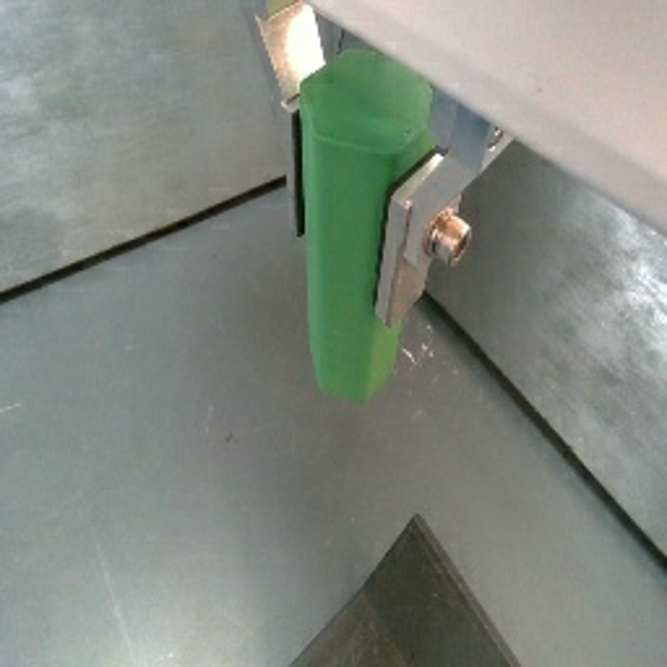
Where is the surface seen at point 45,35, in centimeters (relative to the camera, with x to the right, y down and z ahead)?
(-18.9, -15.3, 27.3)

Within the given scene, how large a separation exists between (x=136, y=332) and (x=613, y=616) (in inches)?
12.19

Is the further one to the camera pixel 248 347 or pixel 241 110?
pixel 241 110

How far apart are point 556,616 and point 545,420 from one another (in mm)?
89

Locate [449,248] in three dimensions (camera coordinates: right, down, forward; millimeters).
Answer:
(33, -18, 110)

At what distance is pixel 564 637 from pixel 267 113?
0.351 m

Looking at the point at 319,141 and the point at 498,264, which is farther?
the point at 498,264

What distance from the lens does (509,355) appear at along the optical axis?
0.917ft

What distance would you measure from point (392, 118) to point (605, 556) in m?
0.231

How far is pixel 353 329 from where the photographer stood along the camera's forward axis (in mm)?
154

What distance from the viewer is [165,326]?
11.04 inches

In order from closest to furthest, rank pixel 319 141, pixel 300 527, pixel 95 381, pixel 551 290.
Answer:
pixel 319 141 → pixel 300 527 → pixel 95 381 → pixel 551 290

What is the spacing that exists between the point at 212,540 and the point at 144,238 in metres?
0.193

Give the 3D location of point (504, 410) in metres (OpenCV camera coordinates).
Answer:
(0.121, 0.038, 0.276)

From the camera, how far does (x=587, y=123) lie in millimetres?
60

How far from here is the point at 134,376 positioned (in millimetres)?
258

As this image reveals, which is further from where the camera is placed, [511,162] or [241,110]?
[241,110]

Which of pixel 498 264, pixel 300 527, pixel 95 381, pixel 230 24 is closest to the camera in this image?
pixel 300 527

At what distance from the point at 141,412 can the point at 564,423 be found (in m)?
0.263

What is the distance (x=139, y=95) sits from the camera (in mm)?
304

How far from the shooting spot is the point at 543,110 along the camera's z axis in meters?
0.064

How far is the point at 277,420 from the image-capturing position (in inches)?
9.97

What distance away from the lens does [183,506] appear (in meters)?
0.220
